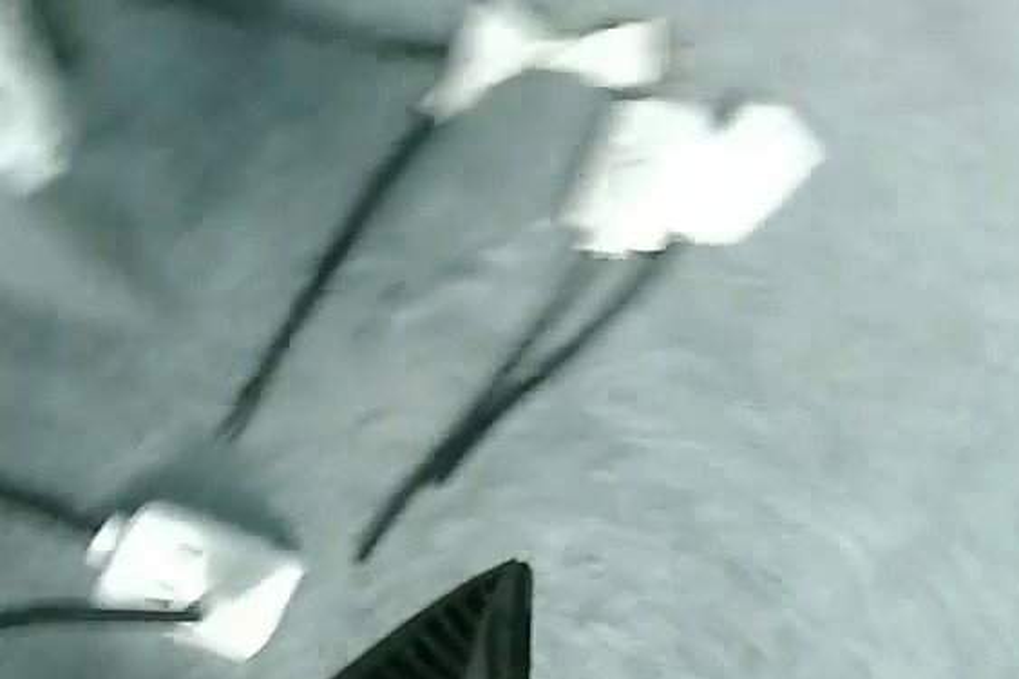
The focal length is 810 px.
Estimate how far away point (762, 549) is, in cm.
31.3
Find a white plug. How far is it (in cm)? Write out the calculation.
Location: (171, 556)
Endpoints: (98, 533), (280, 616)
Size in the image = √((280 - 98)² + (616 - 533)²) = 200 px
True size ≈ 5.8 cm
Distance = focal length · true size / size in the image = 810 · 5.8 / 200 = 23.5 cm
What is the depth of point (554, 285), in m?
0.291
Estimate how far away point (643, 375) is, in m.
0.300
